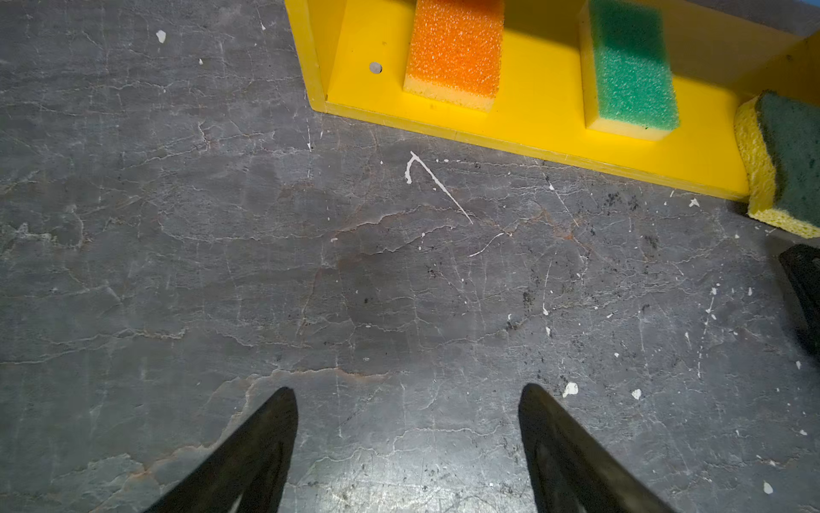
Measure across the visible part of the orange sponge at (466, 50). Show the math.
Physical size ≈ 6.9 cm
Edge pixels: (410, 42), (500, 56)
Apparent size = √((500 − 410)² + (56 − 42)²) = 91 px
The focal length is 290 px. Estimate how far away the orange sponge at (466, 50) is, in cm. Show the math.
Distance = focal length × physical size ÷ apparent size = 290 × 6.9 ÷ 91 = 22.0 cm
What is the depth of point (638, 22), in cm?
24.6
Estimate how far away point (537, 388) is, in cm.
9.0
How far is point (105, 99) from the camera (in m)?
0.196
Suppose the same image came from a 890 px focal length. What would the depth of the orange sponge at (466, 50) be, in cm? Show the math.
Distance = focal length × physical size ÷ apparent size = 890 × 6.9 ÷ 91 = 67.5 cm
